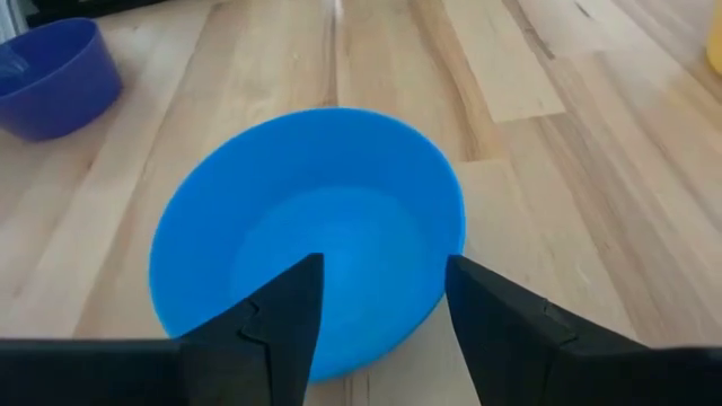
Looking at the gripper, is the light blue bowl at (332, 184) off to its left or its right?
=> left
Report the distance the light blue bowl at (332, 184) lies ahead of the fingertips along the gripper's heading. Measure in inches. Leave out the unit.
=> 3.3
